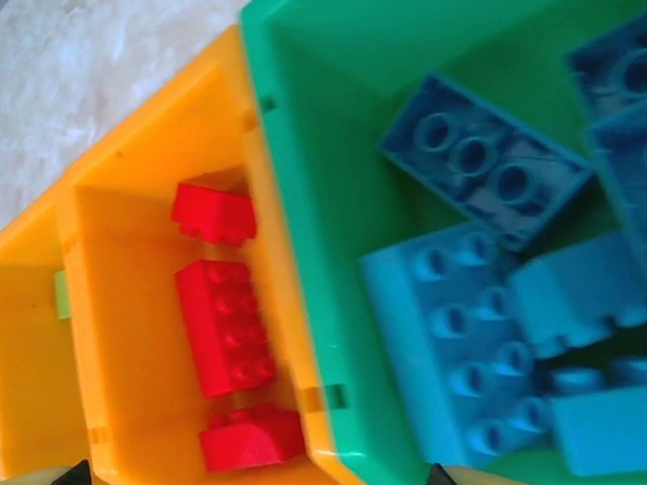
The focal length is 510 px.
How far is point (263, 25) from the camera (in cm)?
15.5
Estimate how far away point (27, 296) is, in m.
0.33
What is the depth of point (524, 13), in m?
0.17
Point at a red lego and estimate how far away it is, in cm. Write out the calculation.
Location: (219, 306)
Edges: (207, 260), (241, 390)
Apparent span = √((241 − 207)² + (390 − 260)²) = 134 px
True span ≈ 6.3 cm
Depth = focal length × true span / apparent span = 510 × 6.3 / 134 = 24.0 cm
